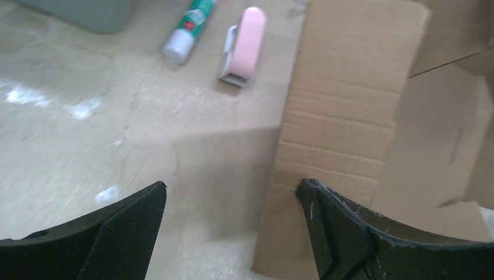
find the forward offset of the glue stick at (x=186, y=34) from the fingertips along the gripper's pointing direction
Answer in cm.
Approx. 12.9 cm
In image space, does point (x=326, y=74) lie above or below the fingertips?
Above
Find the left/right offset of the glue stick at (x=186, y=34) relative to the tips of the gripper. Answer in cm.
4.8 cm left
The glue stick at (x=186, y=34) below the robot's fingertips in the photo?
No
